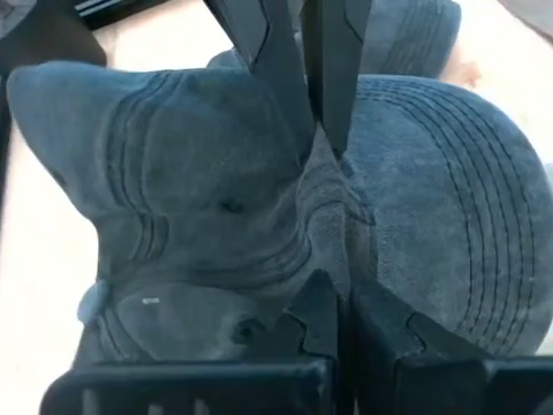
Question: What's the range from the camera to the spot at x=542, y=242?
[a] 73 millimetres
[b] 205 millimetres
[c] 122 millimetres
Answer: c

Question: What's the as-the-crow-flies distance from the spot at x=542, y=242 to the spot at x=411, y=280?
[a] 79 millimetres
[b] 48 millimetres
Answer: b

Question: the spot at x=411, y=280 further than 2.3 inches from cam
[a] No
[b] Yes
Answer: b

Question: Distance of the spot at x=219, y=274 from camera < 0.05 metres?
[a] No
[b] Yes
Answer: a

